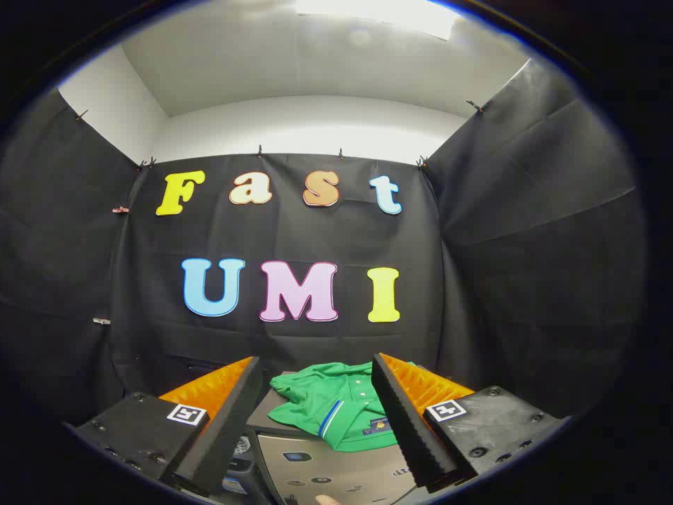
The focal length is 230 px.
The camera is separated from the crumpled green polo shirt located at (331, 405) by 294 mm.
The camera is separated from pixel (295, 379) by 387 mm.
Going straight from the crumpled green polo shirt located at (331, 405) to pixel (296, 245) covers 857 mm.
Between pixel (255, 354) and pixel (295, 379), the distance is 565 mm.
The camera sees pixel (151, 159) at a depth of 1051 mm.
The picture puts pixel (255, 354) at a depth of 844 mm.
Between pixel (338, 327) and pixel (269, 179), the one that comes first in depth is pixel (338, 327).
The 3D distance between pixel (269, 179) and pixel (160, 282) comes to 835 mm.
